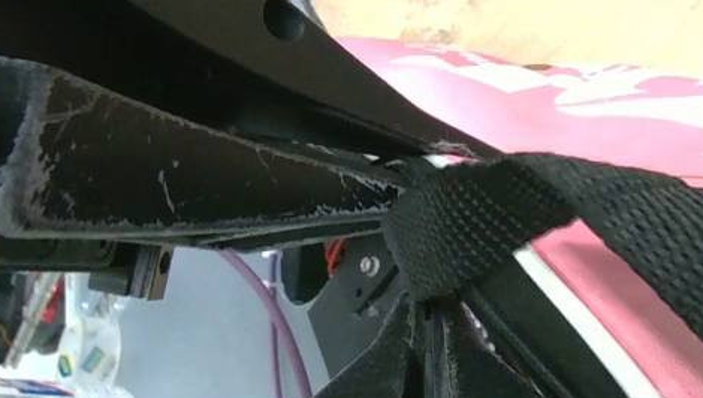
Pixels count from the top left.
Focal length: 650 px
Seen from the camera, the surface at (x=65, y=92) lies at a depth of 88 millimetres.
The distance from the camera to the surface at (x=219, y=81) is 121 millimetres.
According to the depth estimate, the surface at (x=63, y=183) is 91 millimetres from the camera.
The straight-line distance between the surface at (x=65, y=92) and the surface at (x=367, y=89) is 62 millimetres.
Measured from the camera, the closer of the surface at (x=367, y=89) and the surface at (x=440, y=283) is the surface at (x=440, y=283).
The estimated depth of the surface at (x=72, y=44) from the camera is 103 millimetres.
